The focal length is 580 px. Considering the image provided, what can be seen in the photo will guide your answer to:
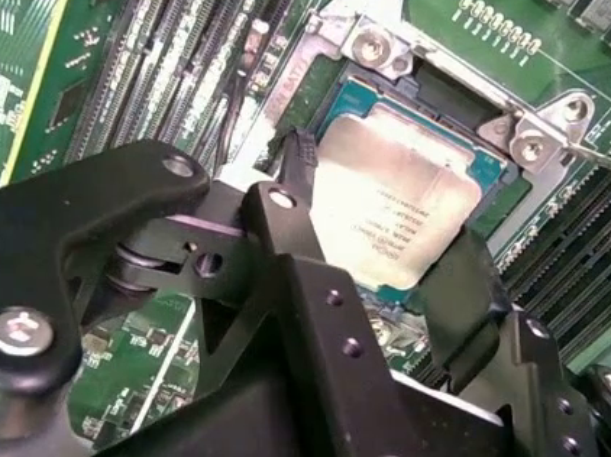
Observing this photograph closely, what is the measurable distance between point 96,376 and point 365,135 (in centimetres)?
13.0

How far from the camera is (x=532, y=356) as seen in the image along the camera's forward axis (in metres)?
0.104

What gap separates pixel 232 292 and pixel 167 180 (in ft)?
0.081

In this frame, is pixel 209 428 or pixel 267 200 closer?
pixel 209 428

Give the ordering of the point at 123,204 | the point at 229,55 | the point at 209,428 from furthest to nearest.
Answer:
the point at 229,55 → the point at 123,204 → the point at 209,428

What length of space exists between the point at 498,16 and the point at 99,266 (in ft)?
0.335

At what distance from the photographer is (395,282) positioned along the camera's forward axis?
0.528ft

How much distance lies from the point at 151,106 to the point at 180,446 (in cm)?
10.3

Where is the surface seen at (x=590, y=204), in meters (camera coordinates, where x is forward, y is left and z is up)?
(0.149, -0.076, 0.006)

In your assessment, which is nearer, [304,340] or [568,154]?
[304,340]

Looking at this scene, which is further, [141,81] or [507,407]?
[141,81]

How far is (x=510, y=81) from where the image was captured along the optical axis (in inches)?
5.43

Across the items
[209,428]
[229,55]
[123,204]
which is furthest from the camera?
[229,55]

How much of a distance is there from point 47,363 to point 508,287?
0.135m

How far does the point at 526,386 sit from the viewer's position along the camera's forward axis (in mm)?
95

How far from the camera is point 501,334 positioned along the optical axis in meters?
0.115

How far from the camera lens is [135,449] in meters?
0.062

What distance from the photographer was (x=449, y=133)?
0.461 feet

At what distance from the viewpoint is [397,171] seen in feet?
0.473

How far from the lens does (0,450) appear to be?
0.063 meters

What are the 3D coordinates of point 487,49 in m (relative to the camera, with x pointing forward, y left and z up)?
(0.135, -0.043, 0.042)

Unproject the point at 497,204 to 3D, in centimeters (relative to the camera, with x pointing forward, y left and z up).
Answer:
(15.3, -5.2, 0.6)

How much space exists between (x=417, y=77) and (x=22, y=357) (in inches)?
4.21
